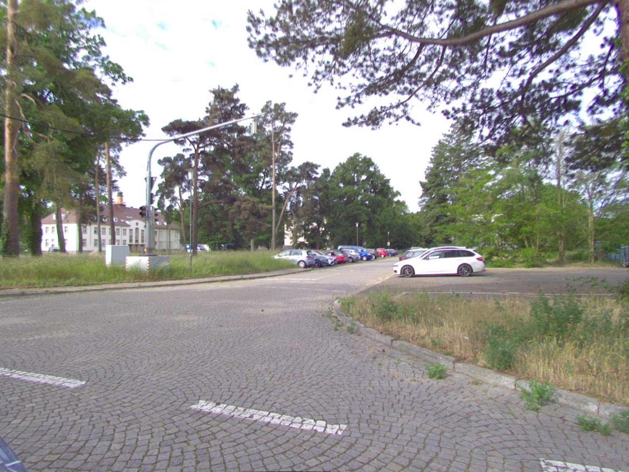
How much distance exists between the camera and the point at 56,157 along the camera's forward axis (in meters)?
16.4

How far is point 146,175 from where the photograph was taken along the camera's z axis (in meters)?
18.6

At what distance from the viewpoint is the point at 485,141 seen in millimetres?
14065

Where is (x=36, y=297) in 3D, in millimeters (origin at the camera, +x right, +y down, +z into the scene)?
(-9929, 2133, 13450)

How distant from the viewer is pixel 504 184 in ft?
86.5

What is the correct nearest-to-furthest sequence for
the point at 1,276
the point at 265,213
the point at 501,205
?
the point at 1,276 < the point at 501,205 < the point at 265,213

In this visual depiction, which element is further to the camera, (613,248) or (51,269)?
(613,248)

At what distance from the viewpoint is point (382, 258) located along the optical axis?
71.4 m

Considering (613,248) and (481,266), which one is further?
(613,248)

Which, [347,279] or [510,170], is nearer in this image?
[347,279]

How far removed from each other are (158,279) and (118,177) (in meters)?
41.7

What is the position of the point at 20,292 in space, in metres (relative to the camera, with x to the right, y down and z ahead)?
(-10.71, 2.01, 13.67)

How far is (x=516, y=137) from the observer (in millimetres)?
13694

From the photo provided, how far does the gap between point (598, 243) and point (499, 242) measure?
7.24 meters

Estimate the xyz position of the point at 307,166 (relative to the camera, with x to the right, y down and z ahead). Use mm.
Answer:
(-1579, -13722, 79658)

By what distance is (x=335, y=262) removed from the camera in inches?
1406

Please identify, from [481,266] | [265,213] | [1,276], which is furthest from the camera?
[265,213]

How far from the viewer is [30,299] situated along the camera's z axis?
12695 millimetres

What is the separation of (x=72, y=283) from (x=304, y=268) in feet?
57.7

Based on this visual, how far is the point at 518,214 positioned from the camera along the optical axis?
26.4m

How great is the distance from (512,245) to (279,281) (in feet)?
58.5

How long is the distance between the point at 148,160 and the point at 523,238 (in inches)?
888

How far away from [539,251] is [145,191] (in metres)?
25.9
